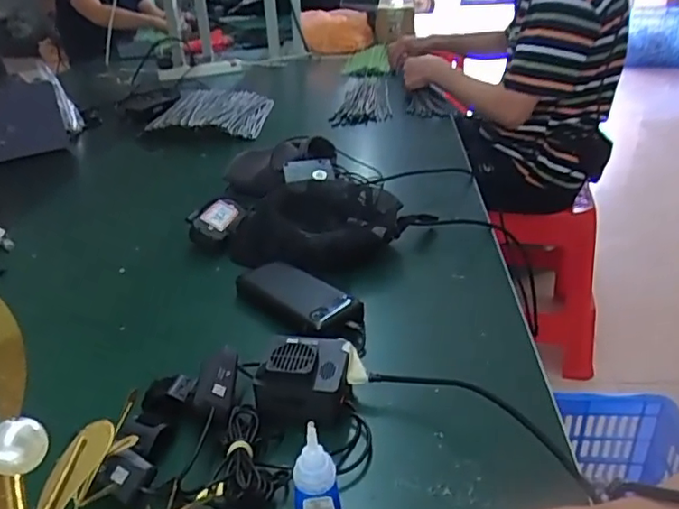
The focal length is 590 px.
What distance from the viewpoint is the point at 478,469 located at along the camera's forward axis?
47.2 centimetres

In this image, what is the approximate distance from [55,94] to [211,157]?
1.183ft

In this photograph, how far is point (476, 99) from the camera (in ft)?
4.511

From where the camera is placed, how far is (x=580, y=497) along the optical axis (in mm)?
415

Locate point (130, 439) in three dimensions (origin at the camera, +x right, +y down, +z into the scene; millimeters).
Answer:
(-160, 141, 448)

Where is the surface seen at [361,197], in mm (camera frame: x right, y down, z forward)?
(33, -87, 887)

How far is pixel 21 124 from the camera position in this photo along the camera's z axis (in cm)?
112.2

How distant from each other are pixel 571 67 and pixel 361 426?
1.052 meters

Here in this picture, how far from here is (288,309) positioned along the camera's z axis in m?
0.644

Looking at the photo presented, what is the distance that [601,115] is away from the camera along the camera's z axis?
1.356m

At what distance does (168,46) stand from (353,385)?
5.168 feet

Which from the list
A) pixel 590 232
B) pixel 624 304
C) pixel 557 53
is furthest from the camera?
pixel 624 304

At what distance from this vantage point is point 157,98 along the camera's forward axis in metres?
1.399

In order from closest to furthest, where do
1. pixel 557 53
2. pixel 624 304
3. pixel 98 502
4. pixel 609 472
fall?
pixel 98 502 → pixel 609 472 → pixel 557 53 → pixel 624 304

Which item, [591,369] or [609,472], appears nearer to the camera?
[609,472]

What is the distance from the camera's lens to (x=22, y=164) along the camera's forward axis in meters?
1.160

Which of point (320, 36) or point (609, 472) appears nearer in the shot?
point (609, 472)

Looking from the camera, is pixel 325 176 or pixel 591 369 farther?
pixel 591 369

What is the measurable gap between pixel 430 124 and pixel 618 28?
0.453 meters

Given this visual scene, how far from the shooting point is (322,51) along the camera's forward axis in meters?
1.988

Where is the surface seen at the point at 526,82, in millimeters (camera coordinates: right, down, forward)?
(408, -375, 1280)

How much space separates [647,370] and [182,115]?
135.1 centimetres

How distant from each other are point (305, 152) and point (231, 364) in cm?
48.7
